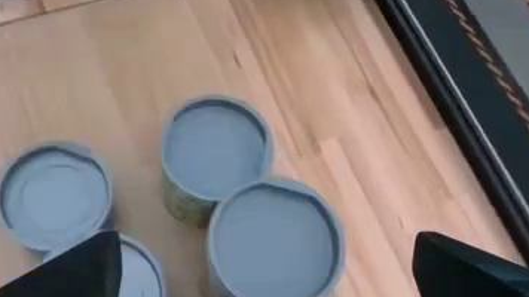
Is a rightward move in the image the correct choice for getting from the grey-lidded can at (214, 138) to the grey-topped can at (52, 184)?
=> No.
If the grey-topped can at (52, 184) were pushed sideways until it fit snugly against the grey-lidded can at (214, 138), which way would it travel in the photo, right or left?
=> Right.
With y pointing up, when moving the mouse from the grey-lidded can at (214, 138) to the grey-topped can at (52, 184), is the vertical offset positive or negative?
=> Negative.
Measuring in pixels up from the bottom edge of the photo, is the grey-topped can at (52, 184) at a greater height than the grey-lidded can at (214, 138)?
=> No.
